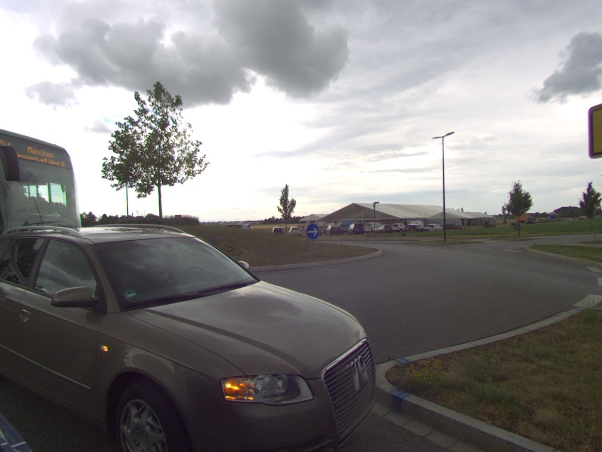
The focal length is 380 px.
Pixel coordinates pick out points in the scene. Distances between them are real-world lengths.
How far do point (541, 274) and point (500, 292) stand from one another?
3.60 meters

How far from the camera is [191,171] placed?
73.6 feet

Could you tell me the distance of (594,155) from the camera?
346 centimetres

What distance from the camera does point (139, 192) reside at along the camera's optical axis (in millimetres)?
22027

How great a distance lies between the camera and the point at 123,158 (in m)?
20.1

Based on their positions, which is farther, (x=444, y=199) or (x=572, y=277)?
(x=444, y=199)

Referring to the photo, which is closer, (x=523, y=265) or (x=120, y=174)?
(x=523, y=265)

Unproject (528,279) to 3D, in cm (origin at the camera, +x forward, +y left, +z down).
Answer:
(945, -556, 127)

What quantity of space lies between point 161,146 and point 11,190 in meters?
11.9

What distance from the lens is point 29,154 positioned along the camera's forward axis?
6.86m

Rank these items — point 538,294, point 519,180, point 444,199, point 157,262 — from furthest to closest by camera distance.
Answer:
point 519,180 → point 444,199 → point 538,294 → point 157,262

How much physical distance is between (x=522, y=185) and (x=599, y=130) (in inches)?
1804

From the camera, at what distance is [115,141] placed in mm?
20583

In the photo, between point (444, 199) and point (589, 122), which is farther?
point (444, 199)

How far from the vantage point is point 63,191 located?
7.98m

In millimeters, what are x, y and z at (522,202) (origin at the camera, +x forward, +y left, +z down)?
(42499, -24380, -2497)

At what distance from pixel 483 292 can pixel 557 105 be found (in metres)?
4.92

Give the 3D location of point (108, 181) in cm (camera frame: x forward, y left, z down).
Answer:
(1982, 1040, -234)

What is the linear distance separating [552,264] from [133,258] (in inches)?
541

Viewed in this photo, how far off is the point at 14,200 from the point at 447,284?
953cm

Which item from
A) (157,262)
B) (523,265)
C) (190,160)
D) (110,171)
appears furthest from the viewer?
(190,160)

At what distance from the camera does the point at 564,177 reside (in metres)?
3.51

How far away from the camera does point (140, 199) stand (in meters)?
18.7
